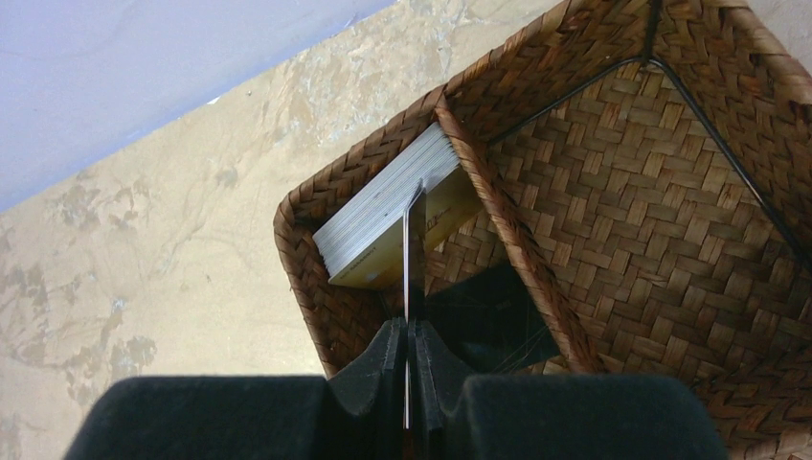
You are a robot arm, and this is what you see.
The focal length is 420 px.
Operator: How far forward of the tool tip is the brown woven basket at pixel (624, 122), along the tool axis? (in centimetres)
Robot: 10.0
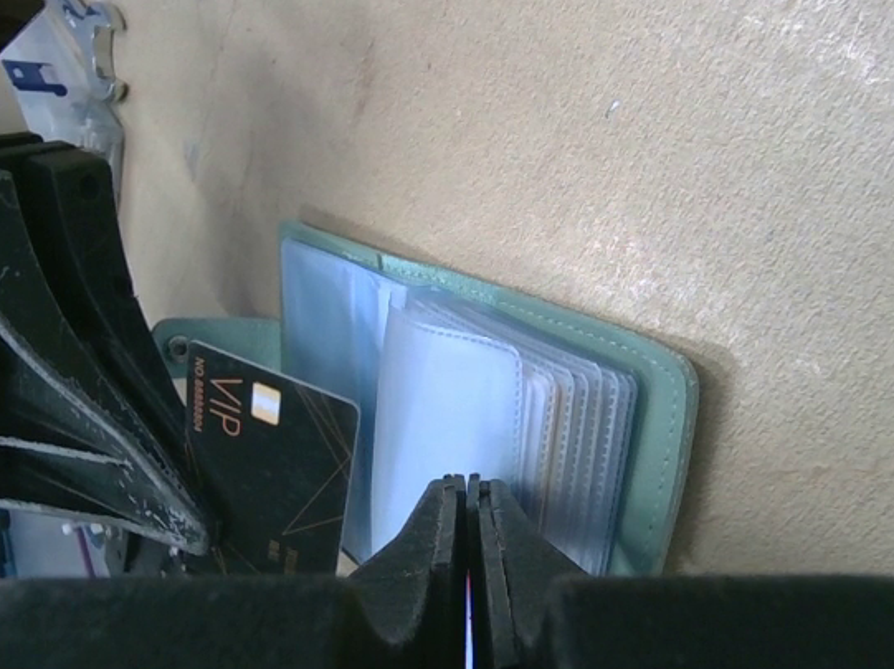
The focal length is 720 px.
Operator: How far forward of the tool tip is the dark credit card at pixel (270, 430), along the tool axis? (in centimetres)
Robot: 4.7
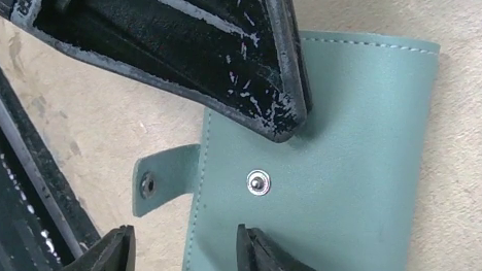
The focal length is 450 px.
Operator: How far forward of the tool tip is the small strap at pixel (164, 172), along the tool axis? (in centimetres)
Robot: 3.4
